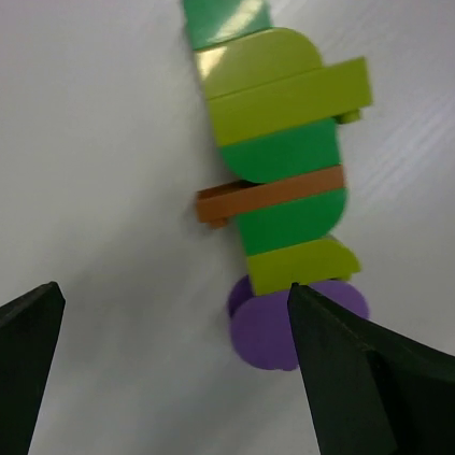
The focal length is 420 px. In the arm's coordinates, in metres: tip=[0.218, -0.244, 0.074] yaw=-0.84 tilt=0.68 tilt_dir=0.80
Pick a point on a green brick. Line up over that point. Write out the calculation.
Green brick: pixel (232, 11)
Where the gripper would land: (185, 251)
Error right in the picture ≈ 0.021 m
Error up in the picture ≈ 0.102 m
Picture right, in the arm's axes = (cos(yaw), sin(yaw)) = (cos(-0.84), sin(-0.84)) = (0.667, -0.745)
Picture up, in the arm's axes = (-sin(yaw), cos(yaw)) = (0.745, 0.667)
Move = error right × picture right + error up × picture up = 0.021 × (0.667, -0.745) + 0.102 × (0.745, 0.667) = (0.090, 0.052) m
Target = tip + move = (0.218, -0.244) + (0.090, 0.052) = (0.308, -0.192) m
Distance to move = √(0.090² + 0.052²) = 0.104 m
Lined up before the move (within 0.02 m)? 0.104 ≥ 0.02, so no
